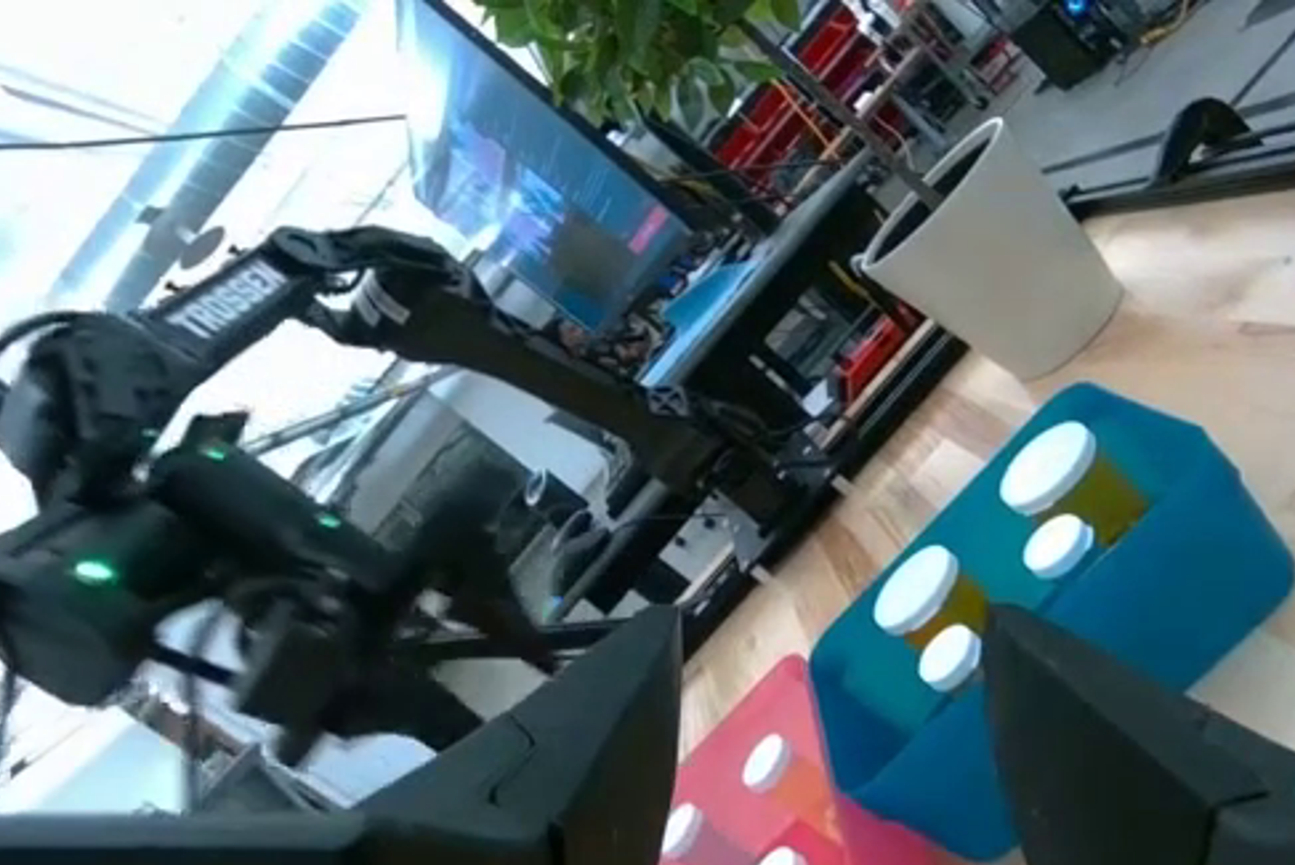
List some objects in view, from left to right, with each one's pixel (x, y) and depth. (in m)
large monitor: [546, 198]; 1.233 m
pill bottle: [772, 770]; 0.400 m
pill bottle: [929, 592]; 0.375 m
green potted plant: [979, 243]; 0.547 m
white plant pot: [1001, 262]; 0.553 m
pill bottle: [1062, 546]; 0.325 m
pill bottle: [1064, 469]; 0.352 m
blue plastic bin: [1203, 568]; 0.298 m

